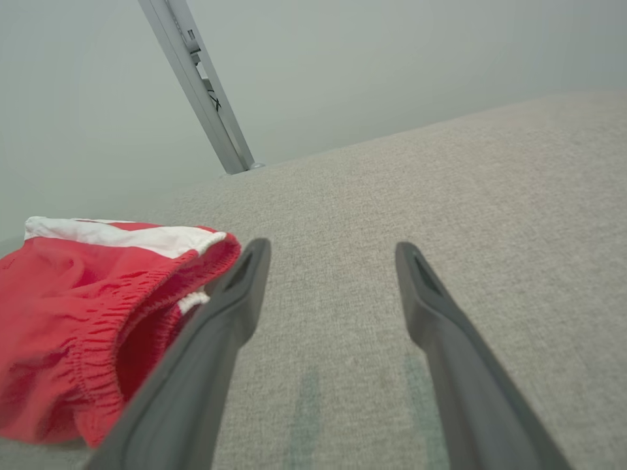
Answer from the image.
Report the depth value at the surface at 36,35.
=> approx. 21.3 inches
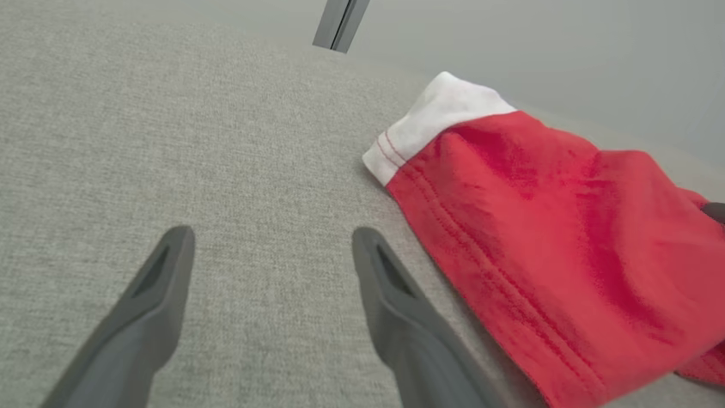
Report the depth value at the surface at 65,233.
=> approx. 5.1 inches
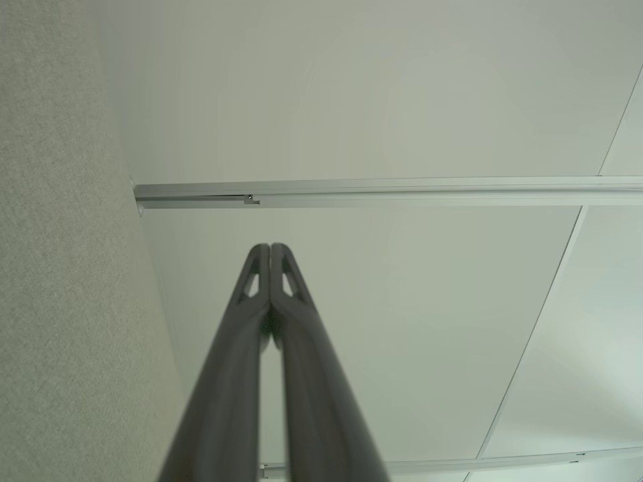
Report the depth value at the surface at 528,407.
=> approx. 38.7 inches
